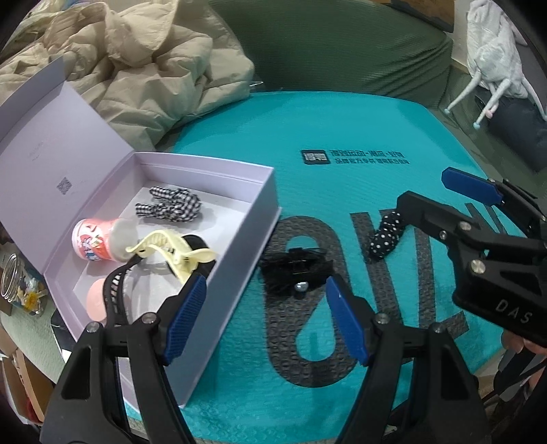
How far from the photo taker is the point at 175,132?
388 millimetres

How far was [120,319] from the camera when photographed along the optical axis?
138mm

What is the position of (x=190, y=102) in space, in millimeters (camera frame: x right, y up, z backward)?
(-151, 232, -352)

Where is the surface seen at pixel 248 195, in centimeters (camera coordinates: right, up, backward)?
(-2.0, 2.6, -22.5)

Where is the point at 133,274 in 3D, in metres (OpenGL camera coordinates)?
(-0.149, -0.061, -0.194)

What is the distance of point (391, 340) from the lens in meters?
0.05

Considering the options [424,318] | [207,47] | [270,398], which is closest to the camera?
[270,398]

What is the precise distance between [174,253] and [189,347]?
72mm

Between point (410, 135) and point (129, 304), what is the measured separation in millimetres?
537

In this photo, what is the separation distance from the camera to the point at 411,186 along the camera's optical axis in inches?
9.89

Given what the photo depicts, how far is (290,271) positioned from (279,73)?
1.730 ft

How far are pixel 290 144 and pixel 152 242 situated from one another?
0.25 metres

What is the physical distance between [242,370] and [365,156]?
0.32 m

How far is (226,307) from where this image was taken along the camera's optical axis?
0.513 feet

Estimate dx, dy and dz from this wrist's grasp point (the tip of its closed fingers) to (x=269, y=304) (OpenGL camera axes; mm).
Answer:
(2, -40, -44)

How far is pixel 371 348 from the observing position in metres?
0.06

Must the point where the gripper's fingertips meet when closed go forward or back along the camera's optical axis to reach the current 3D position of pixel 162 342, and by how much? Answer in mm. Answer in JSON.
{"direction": "back", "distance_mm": 71}

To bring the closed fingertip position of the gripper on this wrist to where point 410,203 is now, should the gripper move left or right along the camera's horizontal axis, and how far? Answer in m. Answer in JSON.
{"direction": "right", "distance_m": 0.082}

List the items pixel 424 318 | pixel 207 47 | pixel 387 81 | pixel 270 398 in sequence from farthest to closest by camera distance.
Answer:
pixel 387 81, pixel 207 47, pixel 424 318, pixel 270 398

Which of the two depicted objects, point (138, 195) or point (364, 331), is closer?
point (364, 331)

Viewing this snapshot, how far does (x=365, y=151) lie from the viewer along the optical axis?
0.30 metres

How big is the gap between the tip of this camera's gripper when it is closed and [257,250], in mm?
61

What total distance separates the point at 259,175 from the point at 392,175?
0.677 feet

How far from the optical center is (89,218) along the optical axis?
0.20 meters

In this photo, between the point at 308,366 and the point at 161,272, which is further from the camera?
the point at 161,272

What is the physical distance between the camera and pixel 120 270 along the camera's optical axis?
6.61 inches

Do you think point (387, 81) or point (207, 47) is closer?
point (207, 47)
